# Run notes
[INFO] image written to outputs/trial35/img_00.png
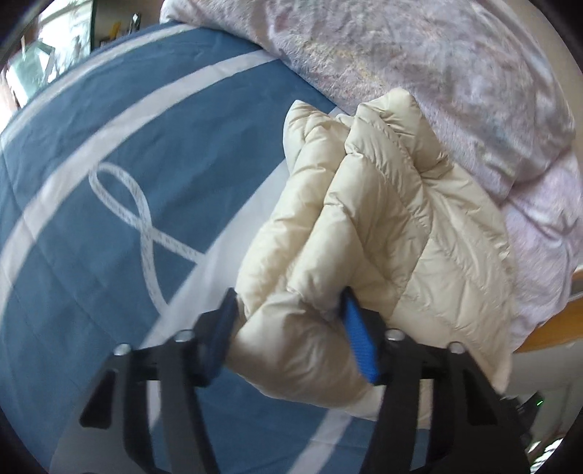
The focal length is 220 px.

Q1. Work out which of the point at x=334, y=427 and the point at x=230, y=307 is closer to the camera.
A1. the point at x=230, y=307

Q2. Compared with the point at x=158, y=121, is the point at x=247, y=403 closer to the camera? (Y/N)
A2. Y

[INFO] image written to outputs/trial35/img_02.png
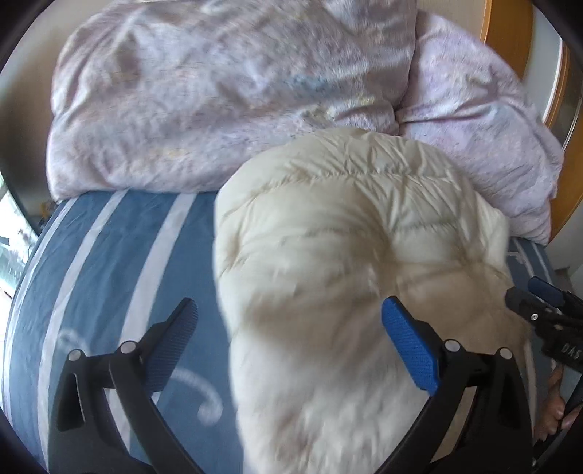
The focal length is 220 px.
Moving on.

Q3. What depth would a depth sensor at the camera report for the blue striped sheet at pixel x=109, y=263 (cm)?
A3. approximately 20.5 cm

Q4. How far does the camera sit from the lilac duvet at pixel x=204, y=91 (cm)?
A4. approximately 21.3 cm

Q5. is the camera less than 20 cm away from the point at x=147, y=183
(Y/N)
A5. N

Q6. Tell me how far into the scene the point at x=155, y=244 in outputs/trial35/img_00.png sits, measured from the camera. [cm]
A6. approximately 11.5 cm

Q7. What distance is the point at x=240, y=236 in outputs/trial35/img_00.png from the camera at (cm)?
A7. approximately 14.1 cm

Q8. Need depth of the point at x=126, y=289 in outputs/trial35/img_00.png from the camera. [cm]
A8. approximately 10.0 cm

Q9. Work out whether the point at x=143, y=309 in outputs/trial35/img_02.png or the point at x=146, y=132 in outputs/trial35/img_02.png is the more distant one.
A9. the point at x=146, y=132 in outputs/trial35/img_02.png

